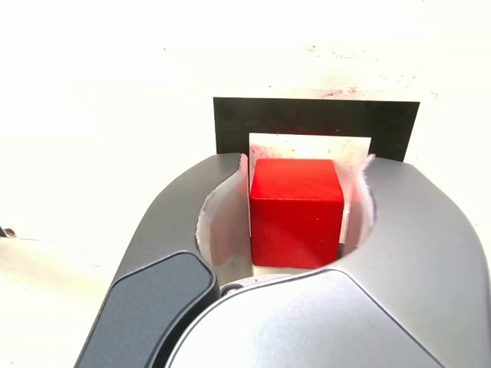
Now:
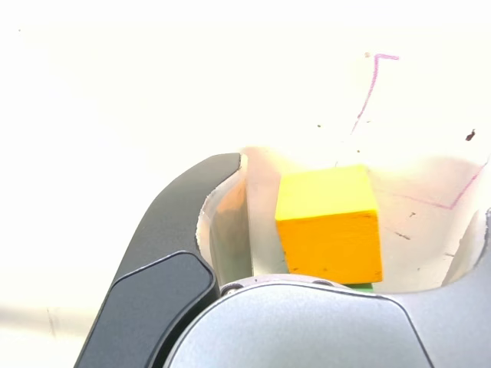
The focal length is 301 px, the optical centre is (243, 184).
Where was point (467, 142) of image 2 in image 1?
out of view
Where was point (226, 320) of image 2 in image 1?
moved
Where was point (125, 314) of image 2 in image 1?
on the gripper
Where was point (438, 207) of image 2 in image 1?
out of view
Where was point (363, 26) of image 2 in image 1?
out of view
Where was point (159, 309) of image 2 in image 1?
on the gripper
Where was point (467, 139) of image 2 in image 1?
out of view
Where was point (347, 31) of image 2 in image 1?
out of view
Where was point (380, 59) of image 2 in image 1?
out of view
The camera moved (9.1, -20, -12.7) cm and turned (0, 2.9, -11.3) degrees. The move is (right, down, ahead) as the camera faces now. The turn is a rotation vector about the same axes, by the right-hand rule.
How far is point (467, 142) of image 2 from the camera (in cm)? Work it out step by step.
Same point in image 1: out of view, so can't triangulate
Depth by eye ≈ 13.3 cm
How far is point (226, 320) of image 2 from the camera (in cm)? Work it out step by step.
Same point in image 1: it moved, so can't triangulate
Depth by eye ≈ 5.5 cm
